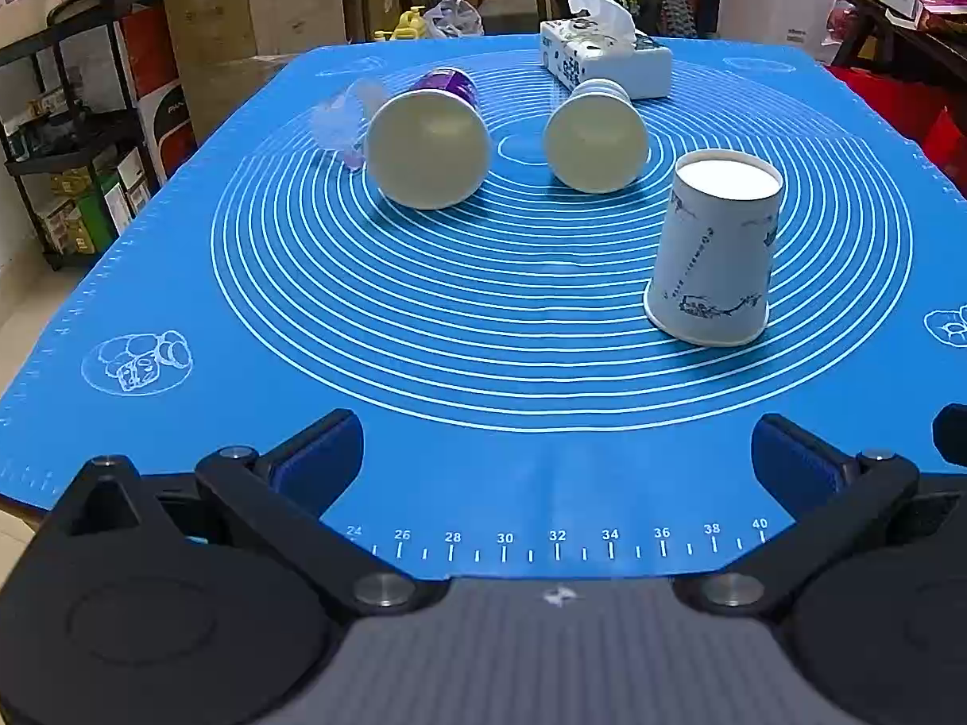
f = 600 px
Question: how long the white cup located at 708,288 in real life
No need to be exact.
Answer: 9 cm

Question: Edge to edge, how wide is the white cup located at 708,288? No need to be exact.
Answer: 5 cm

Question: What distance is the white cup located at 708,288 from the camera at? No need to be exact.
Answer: 26 cm

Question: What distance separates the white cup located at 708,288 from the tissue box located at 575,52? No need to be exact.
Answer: 32 cm

